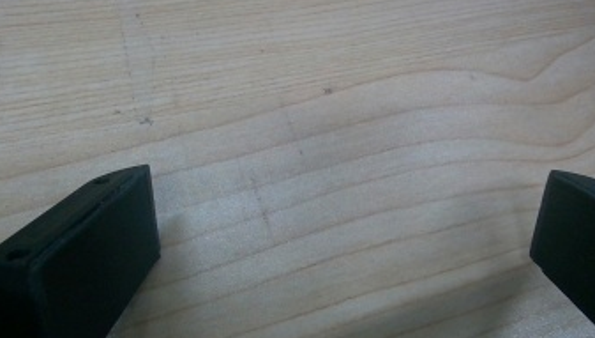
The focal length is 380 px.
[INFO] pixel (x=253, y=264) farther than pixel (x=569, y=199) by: 23 millimetres
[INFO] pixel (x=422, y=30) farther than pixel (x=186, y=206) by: 29 millimetres
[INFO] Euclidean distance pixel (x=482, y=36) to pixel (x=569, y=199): 79 millimetres
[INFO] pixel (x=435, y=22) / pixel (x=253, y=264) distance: 104 millimetres
